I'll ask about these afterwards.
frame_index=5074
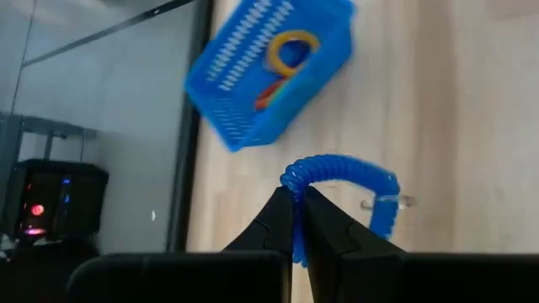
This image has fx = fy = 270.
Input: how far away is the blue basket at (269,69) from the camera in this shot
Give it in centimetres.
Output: 30.2 cm
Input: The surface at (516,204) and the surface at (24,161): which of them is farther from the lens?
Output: the surface at (24,161)
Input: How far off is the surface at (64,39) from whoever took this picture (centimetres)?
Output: 266.3 cm
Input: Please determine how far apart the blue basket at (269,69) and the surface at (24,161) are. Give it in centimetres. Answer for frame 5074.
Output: 218.3 cm
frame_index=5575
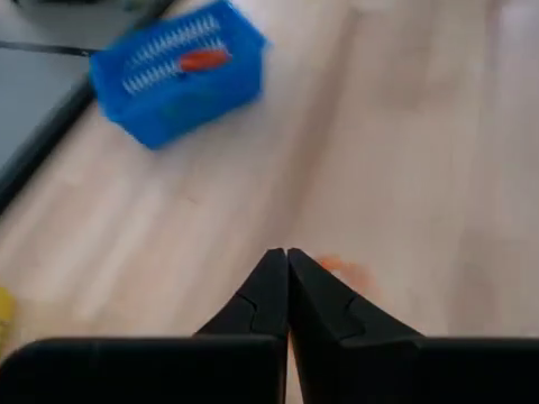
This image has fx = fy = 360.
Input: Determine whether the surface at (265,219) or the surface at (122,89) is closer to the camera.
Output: the surface at (265,219)
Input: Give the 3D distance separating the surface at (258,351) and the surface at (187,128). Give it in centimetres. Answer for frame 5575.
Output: 32.9 cm
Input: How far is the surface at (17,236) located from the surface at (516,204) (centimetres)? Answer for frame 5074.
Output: 239.8 cm
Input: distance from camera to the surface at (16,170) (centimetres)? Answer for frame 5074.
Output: 173.5 cm
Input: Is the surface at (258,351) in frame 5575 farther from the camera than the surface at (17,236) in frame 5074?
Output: nope
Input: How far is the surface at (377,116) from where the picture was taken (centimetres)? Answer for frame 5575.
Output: 31.5 cm
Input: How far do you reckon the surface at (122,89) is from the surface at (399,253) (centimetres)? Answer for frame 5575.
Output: 29.7 cm
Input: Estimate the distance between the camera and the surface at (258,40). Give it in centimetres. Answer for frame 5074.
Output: 29.8 cm
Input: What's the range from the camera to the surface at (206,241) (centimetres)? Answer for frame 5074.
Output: 31.9 cm
